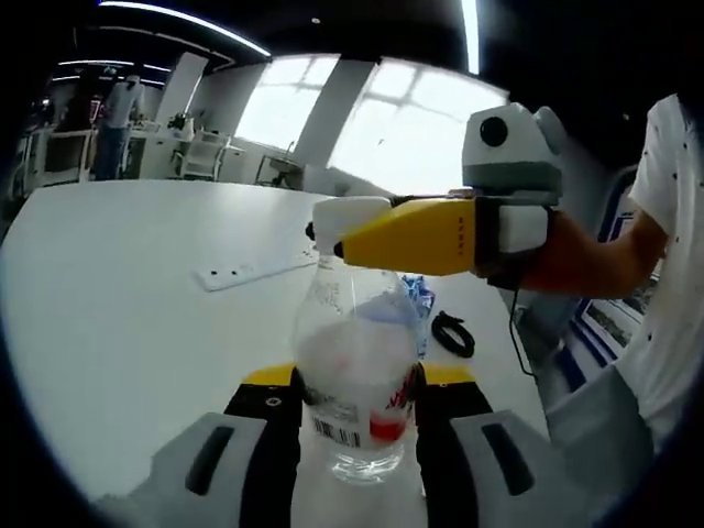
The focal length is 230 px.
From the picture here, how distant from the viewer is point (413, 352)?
0.089 metres

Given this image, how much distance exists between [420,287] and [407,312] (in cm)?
48.8

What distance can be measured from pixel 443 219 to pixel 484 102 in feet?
9.619

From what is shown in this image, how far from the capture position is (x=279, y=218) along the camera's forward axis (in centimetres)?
65.6

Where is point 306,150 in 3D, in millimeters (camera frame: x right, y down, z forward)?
(-716, -1528, 2874)

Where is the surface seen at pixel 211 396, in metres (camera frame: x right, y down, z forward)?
(-0.128, 0.118, 0.146)

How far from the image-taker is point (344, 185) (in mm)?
2752

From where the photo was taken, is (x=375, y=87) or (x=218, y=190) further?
(x=375, y=87)

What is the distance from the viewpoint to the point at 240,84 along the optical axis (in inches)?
129.97

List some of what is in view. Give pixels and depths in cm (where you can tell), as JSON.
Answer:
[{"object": "white table", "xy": [121, 297]}, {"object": "clear plastic bottle", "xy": [355, 380]}, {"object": "blue-printed wrapper", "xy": [418, 293]}, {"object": "black coiled cable", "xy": [450, 333]}, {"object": "white power strip", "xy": [251, 267], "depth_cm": 36.0}]

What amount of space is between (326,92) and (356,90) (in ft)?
1.607

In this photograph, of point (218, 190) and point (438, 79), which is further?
point (438, 79)

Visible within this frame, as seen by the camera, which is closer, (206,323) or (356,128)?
(206,323)

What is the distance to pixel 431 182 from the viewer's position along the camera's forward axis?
2.352 metres

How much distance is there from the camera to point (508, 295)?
2.073 m

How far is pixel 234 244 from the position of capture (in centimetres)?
40.3

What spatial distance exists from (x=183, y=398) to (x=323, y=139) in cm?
315.4

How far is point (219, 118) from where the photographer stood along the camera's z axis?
3629 mm
